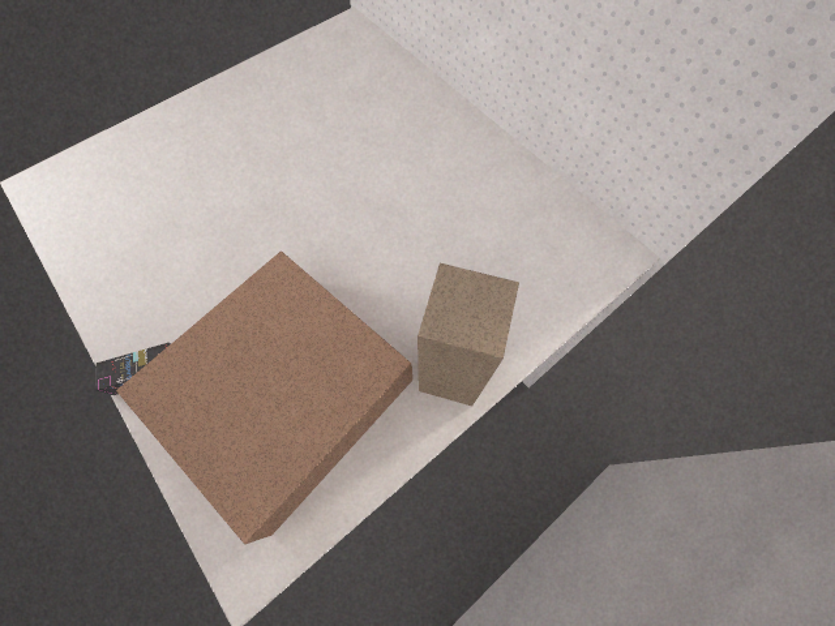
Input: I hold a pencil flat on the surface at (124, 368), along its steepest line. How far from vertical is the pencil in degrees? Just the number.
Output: 90
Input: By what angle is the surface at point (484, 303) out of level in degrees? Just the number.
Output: 0
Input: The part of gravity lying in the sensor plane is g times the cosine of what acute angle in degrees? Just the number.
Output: 67
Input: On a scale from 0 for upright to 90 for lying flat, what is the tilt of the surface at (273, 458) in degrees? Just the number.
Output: 90
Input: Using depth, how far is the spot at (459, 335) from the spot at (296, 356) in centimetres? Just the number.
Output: 21
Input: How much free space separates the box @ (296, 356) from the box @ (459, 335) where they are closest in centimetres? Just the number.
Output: 1
